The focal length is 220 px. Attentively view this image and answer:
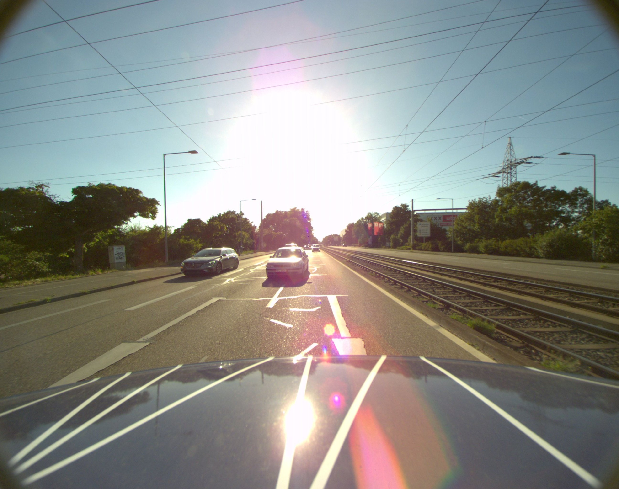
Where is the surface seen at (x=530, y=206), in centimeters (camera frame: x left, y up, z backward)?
(-3351, 614, -3306)

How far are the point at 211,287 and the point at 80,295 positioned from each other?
402cm

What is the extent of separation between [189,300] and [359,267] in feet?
36.4

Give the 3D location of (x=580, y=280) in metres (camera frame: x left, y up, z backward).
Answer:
(-11.85, -1.47, -9.56)

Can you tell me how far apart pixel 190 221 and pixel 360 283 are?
19.0 m

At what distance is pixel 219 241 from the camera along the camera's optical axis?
45.6m

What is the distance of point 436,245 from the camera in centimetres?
3900

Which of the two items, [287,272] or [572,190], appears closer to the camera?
[287,272]

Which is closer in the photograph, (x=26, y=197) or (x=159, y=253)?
(x=26, y=197)

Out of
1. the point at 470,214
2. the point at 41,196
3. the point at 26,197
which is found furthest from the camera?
the point at 470,214

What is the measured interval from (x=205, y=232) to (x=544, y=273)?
25706 mm

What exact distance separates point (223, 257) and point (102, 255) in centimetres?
1180

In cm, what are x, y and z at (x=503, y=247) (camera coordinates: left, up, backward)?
(-2229, -7, -2519)

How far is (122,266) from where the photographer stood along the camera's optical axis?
13.0m

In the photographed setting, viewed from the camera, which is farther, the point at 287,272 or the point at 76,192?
the point at 76,192

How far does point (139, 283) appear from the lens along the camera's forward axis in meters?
9.63

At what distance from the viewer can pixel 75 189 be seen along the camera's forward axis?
10.3 m

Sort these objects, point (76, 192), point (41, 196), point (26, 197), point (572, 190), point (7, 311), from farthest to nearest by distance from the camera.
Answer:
point (572, 190) → point (76, 192) → point (41, 196) → point (26, 197) → point (7, 311)

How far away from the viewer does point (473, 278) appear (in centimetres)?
1034

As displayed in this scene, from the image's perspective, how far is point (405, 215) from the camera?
226 feet

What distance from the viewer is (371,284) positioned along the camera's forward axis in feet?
28.0

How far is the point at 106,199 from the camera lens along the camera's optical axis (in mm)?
10551

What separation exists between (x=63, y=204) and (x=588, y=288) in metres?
21.6
